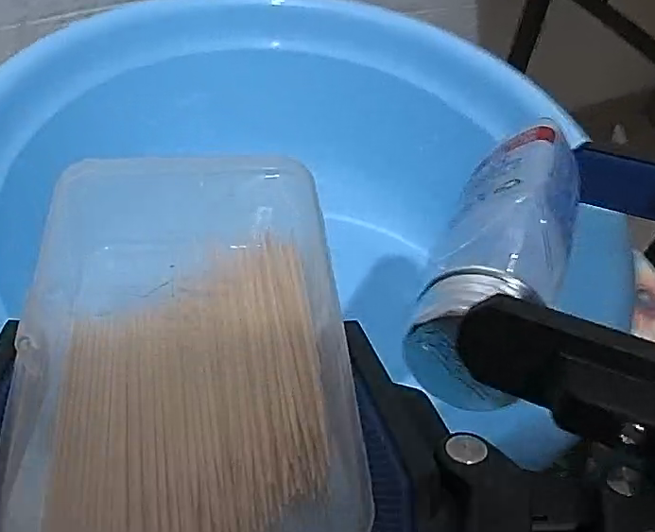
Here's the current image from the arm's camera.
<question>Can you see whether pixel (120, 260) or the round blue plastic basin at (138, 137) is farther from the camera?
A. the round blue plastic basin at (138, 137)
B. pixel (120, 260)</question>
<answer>A.</answer>
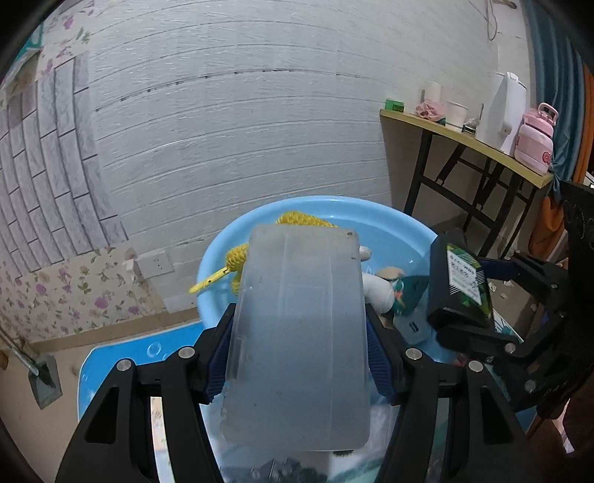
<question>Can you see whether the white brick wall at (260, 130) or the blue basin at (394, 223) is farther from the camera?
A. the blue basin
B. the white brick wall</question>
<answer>B.</answer>
